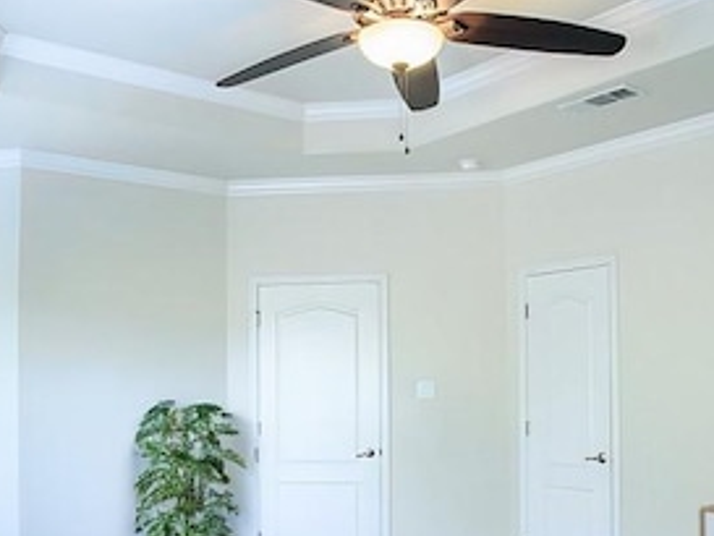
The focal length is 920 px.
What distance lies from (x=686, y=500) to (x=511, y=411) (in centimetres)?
130

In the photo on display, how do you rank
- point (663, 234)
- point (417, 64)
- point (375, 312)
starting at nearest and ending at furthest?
1. point (417, 64)
2. point (663, 234)
3. point (375, 312)

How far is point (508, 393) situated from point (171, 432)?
208 cm

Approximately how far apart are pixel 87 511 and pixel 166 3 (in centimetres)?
292

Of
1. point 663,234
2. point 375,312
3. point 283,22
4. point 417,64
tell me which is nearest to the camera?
point 417,64

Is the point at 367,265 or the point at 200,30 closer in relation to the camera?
the point at 200,30

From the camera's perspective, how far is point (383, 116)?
5.29 m

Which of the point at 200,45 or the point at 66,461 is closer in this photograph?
the point at 200,45

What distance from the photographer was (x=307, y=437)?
5.76m

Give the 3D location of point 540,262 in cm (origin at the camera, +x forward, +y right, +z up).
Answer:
(560, 109, 2)

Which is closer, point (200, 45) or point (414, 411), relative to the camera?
point (200, 45)

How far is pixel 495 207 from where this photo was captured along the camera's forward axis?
585 cm

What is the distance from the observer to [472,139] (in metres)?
5.10

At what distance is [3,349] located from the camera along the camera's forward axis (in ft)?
16.8

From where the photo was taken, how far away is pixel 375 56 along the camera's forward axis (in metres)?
3.16

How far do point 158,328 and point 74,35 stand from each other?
1975 mm

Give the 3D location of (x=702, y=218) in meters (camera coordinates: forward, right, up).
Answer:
(4.77, 1.74, 0.24)

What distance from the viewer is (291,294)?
19.3 feet

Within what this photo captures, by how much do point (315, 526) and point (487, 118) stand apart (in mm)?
2696

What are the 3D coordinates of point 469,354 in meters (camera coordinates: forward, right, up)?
(5.75, 0.70, -0.55)

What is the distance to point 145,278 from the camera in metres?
5.60

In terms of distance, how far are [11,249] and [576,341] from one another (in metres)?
3.26

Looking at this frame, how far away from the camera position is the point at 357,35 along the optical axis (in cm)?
316
